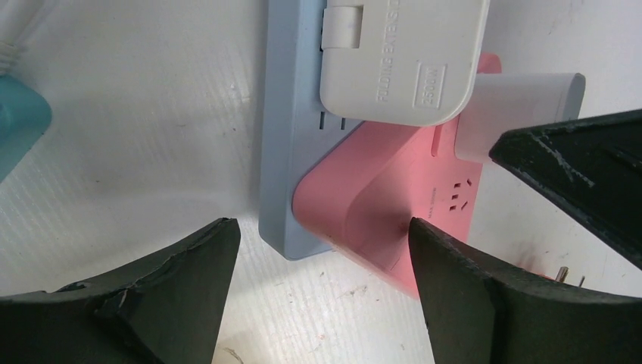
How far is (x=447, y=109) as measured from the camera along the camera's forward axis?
120 millimetres

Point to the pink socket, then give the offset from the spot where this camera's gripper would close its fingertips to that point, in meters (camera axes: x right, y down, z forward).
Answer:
[371,205], offset (0.020, -0.011, -0.011)

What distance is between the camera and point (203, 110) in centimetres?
16.7

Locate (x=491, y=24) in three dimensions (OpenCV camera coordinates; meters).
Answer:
(0.103, -0.099, 0.210)

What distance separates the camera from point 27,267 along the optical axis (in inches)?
6.26

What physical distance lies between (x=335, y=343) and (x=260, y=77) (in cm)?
17.4

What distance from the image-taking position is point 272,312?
0.206 meters

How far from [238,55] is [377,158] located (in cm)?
8.6

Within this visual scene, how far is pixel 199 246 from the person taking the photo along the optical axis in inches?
4.40

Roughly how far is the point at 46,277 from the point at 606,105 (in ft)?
1.259

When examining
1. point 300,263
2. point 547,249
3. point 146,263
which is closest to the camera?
point 146,263

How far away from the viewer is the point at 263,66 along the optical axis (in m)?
0.171

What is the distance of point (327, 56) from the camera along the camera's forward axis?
14.0cm

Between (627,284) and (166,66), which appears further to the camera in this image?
(627,284)

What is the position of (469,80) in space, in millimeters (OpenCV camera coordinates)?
(49, -36, 116)

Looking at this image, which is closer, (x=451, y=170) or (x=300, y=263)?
(x=451, y=170)

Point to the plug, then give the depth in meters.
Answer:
(522, 106), 0.146 meters

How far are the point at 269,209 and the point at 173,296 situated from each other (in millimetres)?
72

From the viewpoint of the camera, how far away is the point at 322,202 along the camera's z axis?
13.8cm
